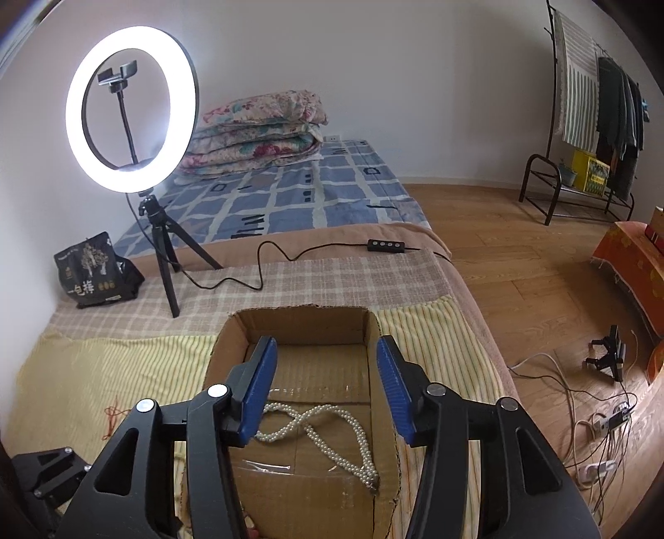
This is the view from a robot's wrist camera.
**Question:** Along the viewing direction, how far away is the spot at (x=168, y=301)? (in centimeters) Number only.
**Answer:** 37.7

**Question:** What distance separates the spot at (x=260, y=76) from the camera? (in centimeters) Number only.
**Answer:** 106.7

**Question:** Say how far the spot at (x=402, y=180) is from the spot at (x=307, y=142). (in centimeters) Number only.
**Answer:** 81.6

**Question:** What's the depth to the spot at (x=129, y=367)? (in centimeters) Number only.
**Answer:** 29.1

